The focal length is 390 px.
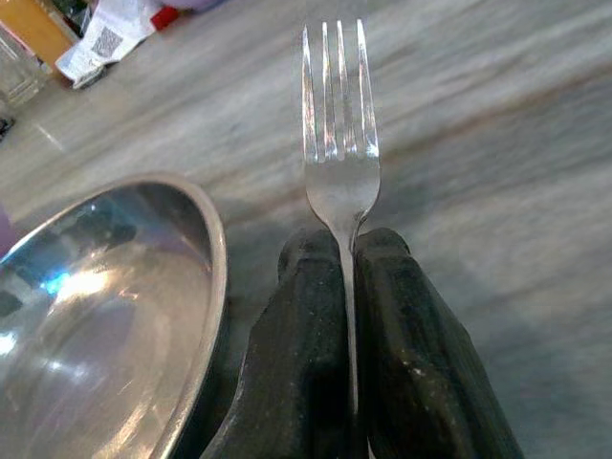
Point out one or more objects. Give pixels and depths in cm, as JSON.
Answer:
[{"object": "silver fork", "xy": [342, 187], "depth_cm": 12.6}]

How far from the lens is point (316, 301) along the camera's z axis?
65 mm

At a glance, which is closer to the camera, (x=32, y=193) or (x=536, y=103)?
(x=536, y=103)

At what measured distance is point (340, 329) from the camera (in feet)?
0.20

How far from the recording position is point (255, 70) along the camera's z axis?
249 mm

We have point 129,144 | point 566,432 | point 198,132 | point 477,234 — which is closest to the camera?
point 566,432

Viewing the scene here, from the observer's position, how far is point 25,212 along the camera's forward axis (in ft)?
0.91

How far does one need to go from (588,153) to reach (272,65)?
18.6cm

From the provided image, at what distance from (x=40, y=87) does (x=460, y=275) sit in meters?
0.65

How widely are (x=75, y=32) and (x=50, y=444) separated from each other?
19.96 inches

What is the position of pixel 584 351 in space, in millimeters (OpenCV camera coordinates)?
(57, 26, 78)

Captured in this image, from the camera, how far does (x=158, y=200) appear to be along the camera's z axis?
156mm

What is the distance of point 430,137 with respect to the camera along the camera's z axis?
13.6cm

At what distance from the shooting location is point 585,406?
7.3 cm

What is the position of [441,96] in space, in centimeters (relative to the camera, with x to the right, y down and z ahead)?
(5.2, -4.9, 14.8)

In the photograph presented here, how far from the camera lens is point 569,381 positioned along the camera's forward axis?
0.08 m

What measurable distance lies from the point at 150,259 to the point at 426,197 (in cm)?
11.2

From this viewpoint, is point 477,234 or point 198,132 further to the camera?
point 198,132
